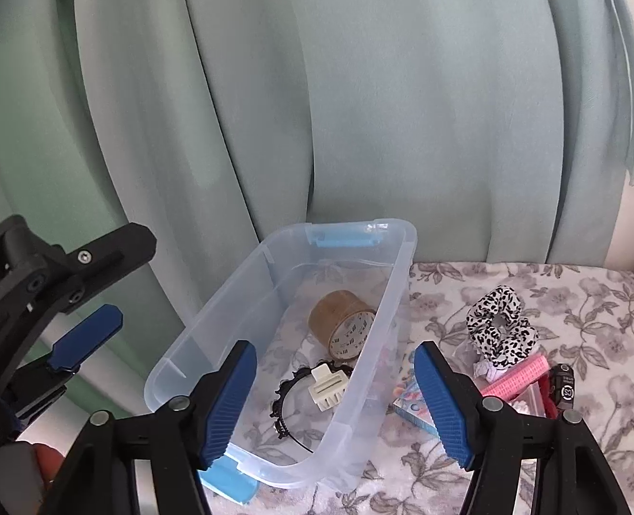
(1) depth from camera for the spot at (x=549, y=439)
(in centimeters) No need to be exact. Tell me briefly.
Solution: Estimated at 5 cm.
(2) Give me the depth of the spot at (x=513, y=74). (in centimeters) No need to be exact. Tell me briefly.
Solution: Roughly 22 cm.
(3) farther from camera: the spot at (x=178, y=373) than the spot at (x=442, y=423)? Yes or no?
Solution: yes
(4) What distance is there between the spot at (x=260, y=500) and the spot at (x=442, y=423) in centimeters? No need to be exact. Tell me briefly.
Solution: approx 28 cm
(5) closest to cam between the spot at (x=175, y=347) and the spot at (x=325, y=116)? Tell me briefly.
Solution: Closer: the spot at (x=175, y=347)
(6) how far is the spot at (x=513, y=74) from the spot at (x=549, y=439) in real life
(in centimeters) No need to be exact. Tell me briefly.
Solution: About 33 cm apart.
(7) how far away is the spot at (x=325, y=116) from the spot at (x=175, y=347)
(in centimeters) No need to be exact. Tell me briefly.
Solution: The distance is about 31 cm.
(8) More than 10 cm between the camera and the spot at (x=260, y=500)? Yes or no?
Solution: yes
